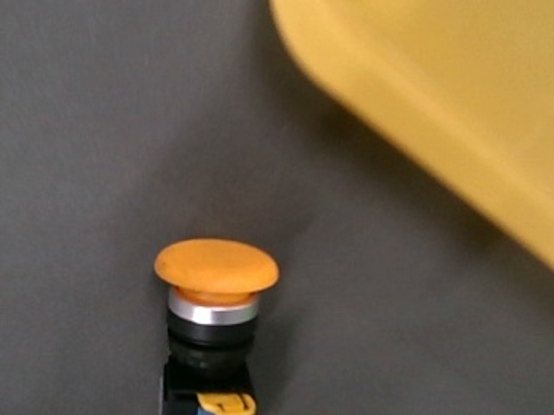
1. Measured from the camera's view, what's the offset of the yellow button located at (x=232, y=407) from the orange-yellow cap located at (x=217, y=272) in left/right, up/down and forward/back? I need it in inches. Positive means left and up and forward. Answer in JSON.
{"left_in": -0.2, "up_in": -1.6, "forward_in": 0.2}
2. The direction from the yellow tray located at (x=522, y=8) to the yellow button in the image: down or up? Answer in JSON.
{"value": "down"}
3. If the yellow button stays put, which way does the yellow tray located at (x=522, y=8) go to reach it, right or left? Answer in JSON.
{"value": "left"}
